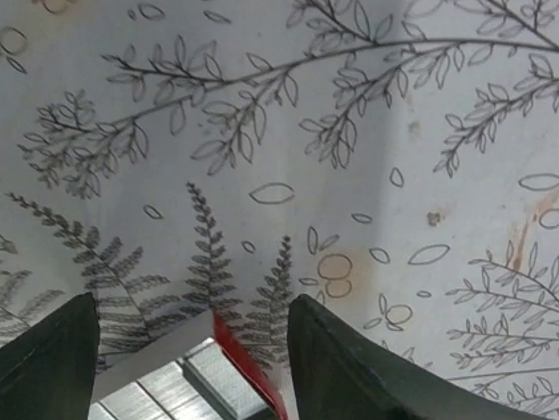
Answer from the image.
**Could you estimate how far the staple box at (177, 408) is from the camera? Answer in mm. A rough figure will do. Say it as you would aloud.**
one hundred fifty-four millimetres

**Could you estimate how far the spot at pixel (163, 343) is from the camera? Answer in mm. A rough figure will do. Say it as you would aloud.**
one hundred fifty-two millimetres

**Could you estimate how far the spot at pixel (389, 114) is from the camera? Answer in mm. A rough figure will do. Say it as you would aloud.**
one hundred thirty-nine millimetres

